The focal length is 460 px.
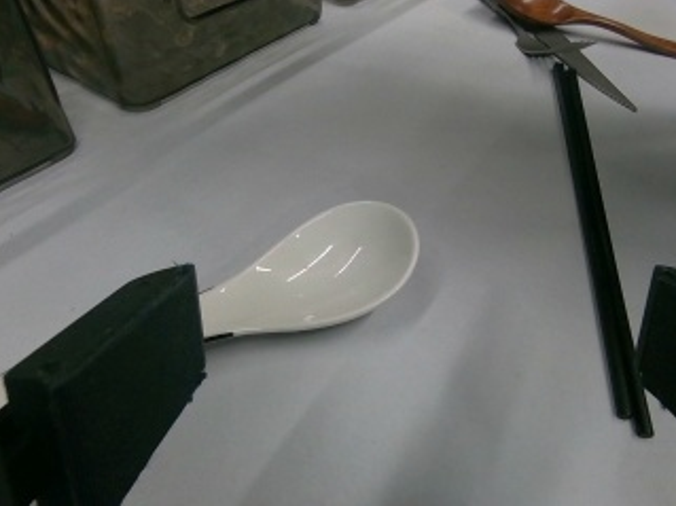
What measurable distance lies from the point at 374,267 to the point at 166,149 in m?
0.110

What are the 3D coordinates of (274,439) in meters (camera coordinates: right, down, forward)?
(-0.018, 0.052, 0.131)

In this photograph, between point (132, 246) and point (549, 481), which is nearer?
point (549, 481)

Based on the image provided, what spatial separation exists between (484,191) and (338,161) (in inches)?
2.69

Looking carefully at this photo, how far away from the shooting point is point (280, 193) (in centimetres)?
19.4

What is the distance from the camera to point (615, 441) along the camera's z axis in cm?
13.7

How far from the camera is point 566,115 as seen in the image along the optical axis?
25.1cm

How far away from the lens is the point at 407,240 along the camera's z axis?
15.3 centimetres

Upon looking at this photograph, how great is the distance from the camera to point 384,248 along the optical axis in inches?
6.21

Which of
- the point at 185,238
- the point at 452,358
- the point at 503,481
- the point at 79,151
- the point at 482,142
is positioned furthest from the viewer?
the point at 482,142

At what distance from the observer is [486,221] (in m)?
0.195

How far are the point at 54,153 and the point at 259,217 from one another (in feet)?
0.283

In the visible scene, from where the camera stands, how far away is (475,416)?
13.9 cm

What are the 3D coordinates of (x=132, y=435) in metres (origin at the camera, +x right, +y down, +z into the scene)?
(-0.029, 0.026, 0.068)

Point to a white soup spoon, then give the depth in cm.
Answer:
(316, 269), 15.8 cm

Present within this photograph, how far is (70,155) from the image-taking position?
0.645 feet

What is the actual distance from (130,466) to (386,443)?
3.23 inches

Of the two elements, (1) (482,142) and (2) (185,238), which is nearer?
(2) (185,238)
